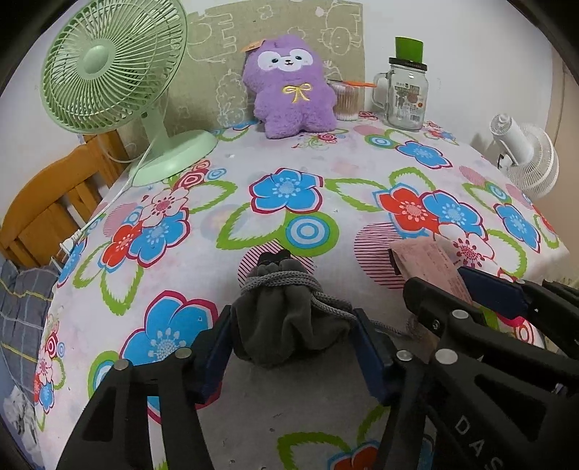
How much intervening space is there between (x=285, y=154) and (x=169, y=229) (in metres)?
0.175

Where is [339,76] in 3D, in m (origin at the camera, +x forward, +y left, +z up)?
(0.358, -0.101, 0.378)

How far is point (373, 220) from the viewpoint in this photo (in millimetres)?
181

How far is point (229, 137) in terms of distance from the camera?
1.162 feet

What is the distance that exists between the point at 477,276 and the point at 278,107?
326mm

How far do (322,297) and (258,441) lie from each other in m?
0.088

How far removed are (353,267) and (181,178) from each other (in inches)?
10.07

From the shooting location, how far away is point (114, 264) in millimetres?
176

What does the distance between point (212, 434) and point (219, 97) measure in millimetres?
507

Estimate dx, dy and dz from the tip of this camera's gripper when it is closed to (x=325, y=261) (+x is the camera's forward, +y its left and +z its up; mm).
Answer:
(27, -24, 28)

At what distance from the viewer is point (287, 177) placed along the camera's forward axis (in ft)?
0.771

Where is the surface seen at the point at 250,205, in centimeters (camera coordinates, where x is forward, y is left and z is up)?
(20.8, 4.0, 4.5)

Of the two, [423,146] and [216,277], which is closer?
[216,277]

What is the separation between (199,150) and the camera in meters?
0.304

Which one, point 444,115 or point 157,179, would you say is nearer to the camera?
point 157,179

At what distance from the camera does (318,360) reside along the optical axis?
11.4 centimetres

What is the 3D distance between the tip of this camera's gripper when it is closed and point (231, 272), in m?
0.056

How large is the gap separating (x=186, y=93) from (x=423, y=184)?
0.453 meters

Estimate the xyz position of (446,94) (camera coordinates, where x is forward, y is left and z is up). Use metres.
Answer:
(0.384, -0.424, 0.436)

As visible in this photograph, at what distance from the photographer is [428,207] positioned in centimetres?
18.7

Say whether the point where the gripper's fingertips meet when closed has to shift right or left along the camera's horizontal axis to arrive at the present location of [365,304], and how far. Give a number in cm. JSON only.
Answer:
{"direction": "right", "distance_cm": 4.7}

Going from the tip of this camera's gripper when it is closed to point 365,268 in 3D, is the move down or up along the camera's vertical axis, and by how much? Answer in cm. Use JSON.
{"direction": "up", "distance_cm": 2.4}

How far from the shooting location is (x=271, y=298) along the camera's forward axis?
0.349 feet

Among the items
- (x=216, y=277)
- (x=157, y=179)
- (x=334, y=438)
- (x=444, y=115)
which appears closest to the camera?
(x=334, y=438)

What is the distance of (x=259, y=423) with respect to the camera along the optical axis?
93mm

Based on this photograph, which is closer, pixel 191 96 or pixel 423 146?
pixel 423 146

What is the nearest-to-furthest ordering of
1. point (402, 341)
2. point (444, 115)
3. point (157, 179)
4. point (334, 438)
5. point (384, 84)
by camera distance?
point (334, 438)
point (402, 341)
point (157, 179)
point (384, 84)
point (444, 115)
